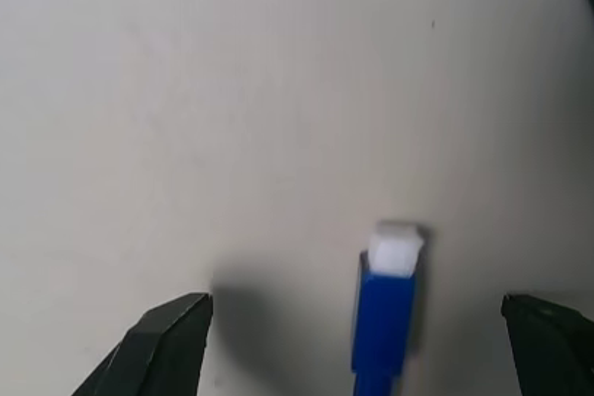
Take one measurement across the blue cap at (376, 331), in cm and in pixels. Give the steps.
Physical size ≈ 1.1 cm
Opposite edges: (355, 329), (407, 335)
Size in pixels = √((407 − 355)² + (335 − 329)²) = 52 px
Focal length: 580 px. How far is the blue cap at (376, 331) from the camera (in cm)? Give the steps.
Depth = focal length × physical size / size in pixels = 580 × 1.1 / 52 = 12.3 cm
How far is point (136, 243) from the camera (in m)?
0.126
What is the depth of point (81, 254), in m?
0.127
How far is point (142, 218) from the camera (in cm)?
12.3
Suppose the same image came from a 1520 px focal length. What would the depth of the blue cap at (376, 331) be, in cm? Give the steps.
Depth = focal length × physical size / size in pixels = 1520 × 1.1 / 52 = 32.2 cm
